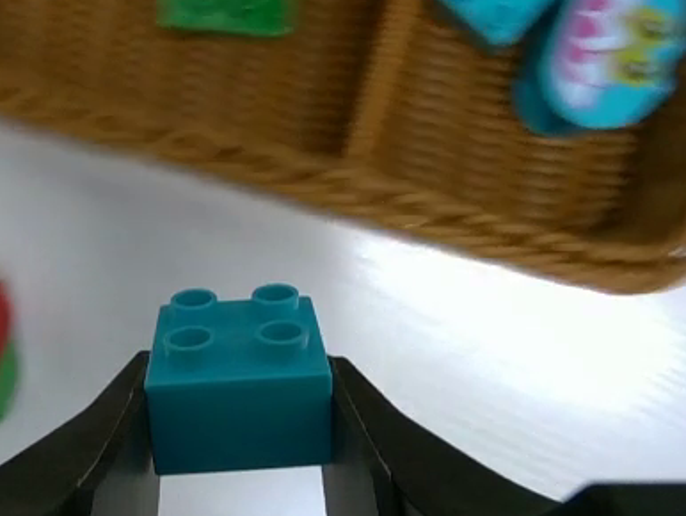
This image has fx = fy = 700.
- Should a person facing the camera turn right to look at the cyan lego located at (239, 378)?
= yes
- Cutting the print down the middle and keeping only the right piece, would you still have most of the cyan lego located at (239, 378)?
= no
